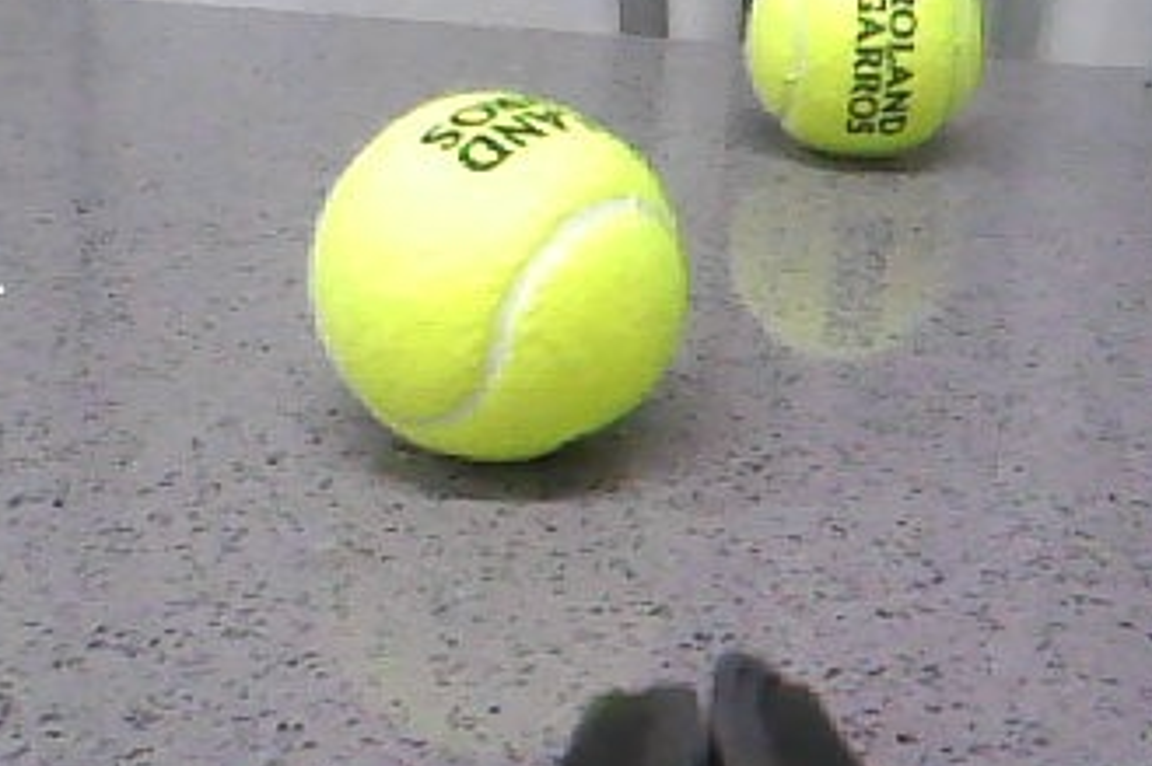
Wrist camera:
(1) how wide is the tennis ball at (498, 271), more than 10 cm? (yes/no)
Solution: no
